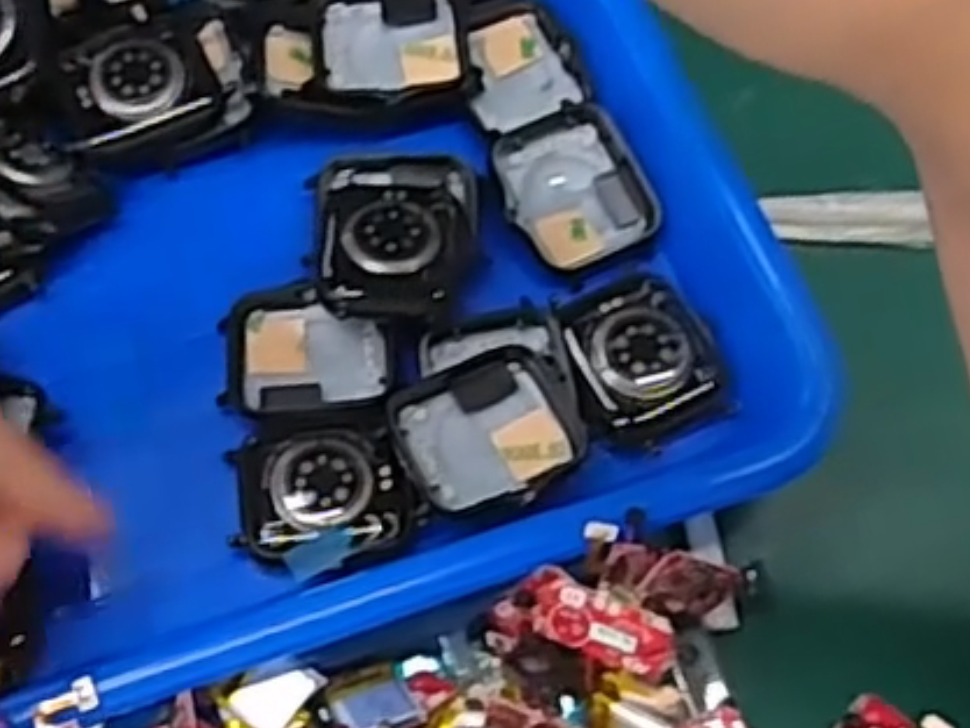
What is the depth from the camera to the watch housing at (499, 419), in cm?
32.0
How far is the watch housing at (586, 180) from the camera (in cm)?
35.4
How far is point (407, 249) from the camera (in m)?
0.332
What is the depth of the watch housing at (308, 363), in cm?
33.8
